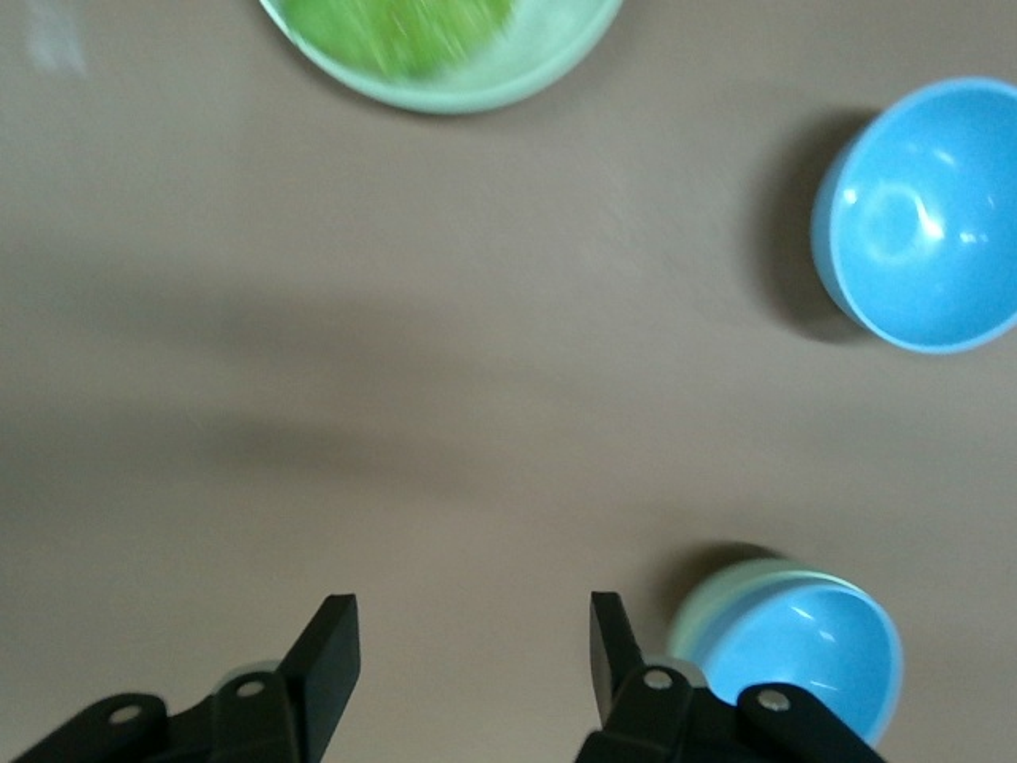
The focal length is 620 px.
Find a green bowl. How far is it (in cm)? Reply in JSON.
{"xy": [549, 35], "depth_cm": 30.9}
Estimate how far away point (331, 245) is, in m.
0.334
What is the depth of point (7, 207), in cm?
31.4
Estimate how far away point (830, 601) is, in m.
0.368
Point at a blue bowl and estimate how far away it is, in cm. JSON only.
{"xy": [916, 202], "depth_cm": 35.2}
